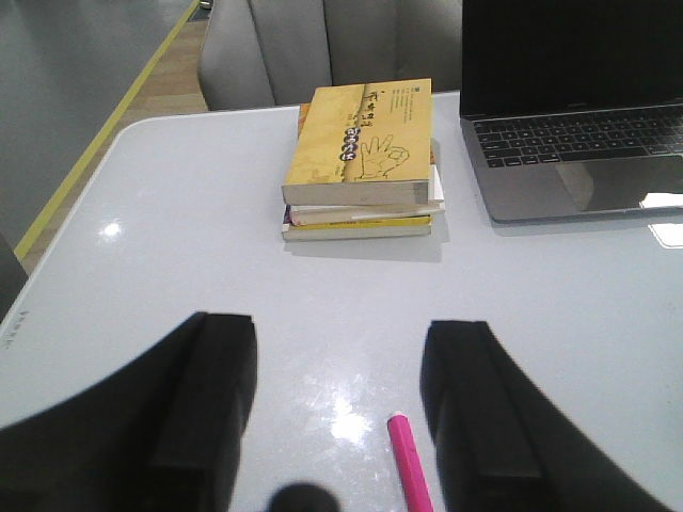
- Depth to the spot at pixel (x=416, y=328), please.
[A] 83.1 centimetres
[B] 24.0 centimetres
[C] 44.7 centimetres
- [C]
- Tell me the distance between the spot at pixel (x=437, y=415) and the spot at pixel (x=398, y=328).
[A] 70.6 centimetres
[B] 50.1 centimetres
[C] 35.5 centimetres
- [C]
- What's the distance between the spot at pixel (x=583, y=82) and the spot at pixel (x=15, y=382)?
[A] 131.5 centimetres
[B] 68.8 centimetres
- [B]
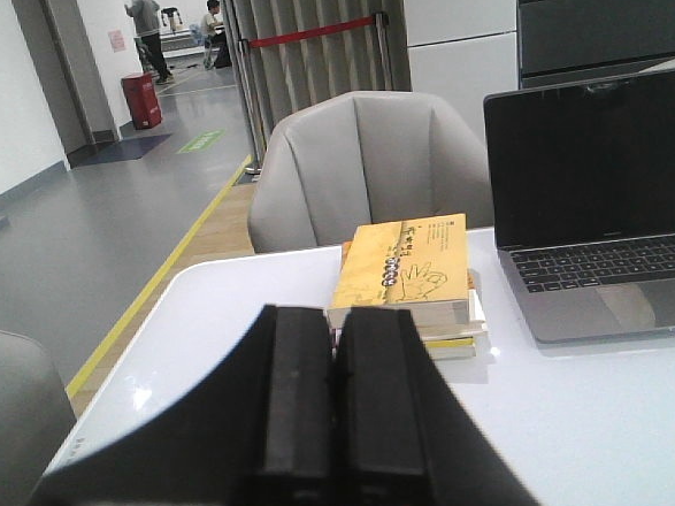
- Depth to the spot at pixel (x=477, y=352), please.
[A] 195.0 centimetres
[B] 107.5 centimetres
[C] 59.3 centimetres
[D] 353.7 centimetres
- [C]
- Tell me the distance between the spot at pixel (x=436, y=121) and the spot at pixel (x=653, y=465).
[A] 132.3 centimetres
[B] 76.1 centimetres
[C] 399.4 centimetres
[D] 229.9 centimetres
- [B]
- What's the distance between the spot at pixel (x=673, y=98) and the spot at pixel (x=368, y=372)?
[A] 75.0 centimetres
[B] 37.4 centimetres
- [A]
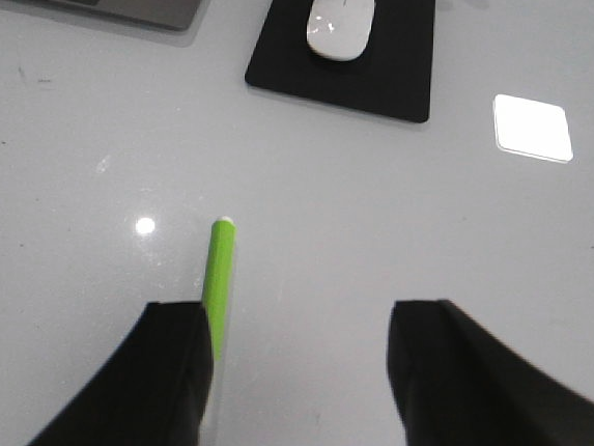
- Depth to the spot at pixel (x=164, y=409), please.
[A] 5.0 centimetres
[B] 7.8 centimetres
[C] 3.2 centimetres
[D] 2.0 centimetres
- [B]
- Tell me the distance between the spot at pixel (x=517, y=339) and the spot at pixel (x=277, y=53).
[A] 18.4 centimetres
[B] 11.0 centimetres
[C] 30.6 centimetres
[D] 51.0 centimetres
- [C]
- What's the distance between the spot at pixel (x=164, y=409) and the spot at pixel (x=563, y=175)?
[A] 23.5 centimetres
[B] 43.2 centimetres
- [B]
